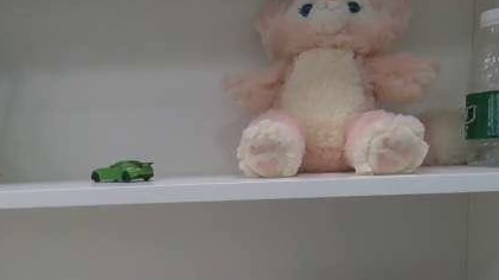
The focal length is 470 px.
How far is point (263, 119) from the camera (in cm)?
50.6
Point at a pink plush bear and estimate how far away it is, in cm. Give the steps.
Position in the image: (330, 25)
Edge pixels: (264, 69), (433, 65)
Size in pixels = √((433 − 264)² + (69 − 65)²) = 169 px
Physical size ≈ 19.6 cm
Depth = focal length × physical size / size in pixels = 470 × 19.6 / 169 = 54.5 cm
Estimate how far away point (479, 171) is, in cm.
48.1
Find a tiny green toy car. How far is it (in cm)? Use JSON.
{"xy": [127, 170], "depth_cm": 52.9}
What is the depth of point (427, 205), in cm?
68.4
